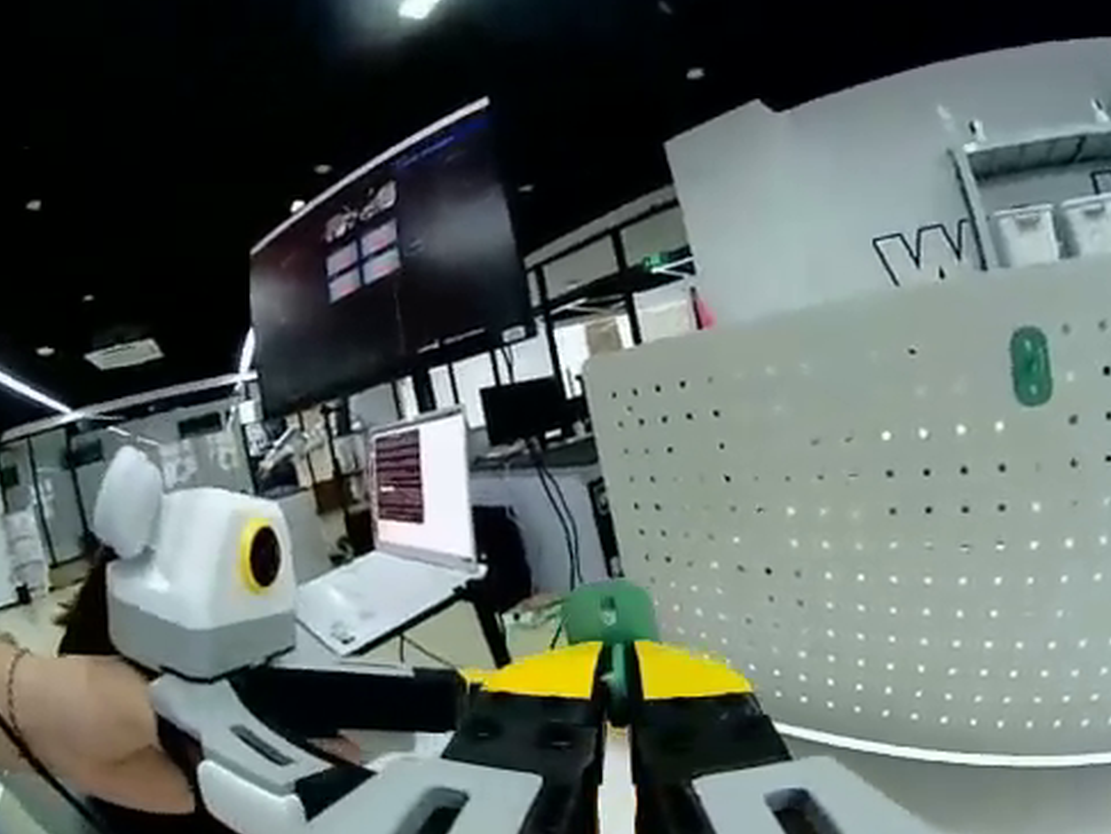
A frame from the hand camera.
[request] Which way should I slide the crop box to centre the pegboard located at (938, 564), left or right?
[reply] right
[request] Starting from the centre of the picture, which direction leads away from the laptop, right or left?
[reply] right
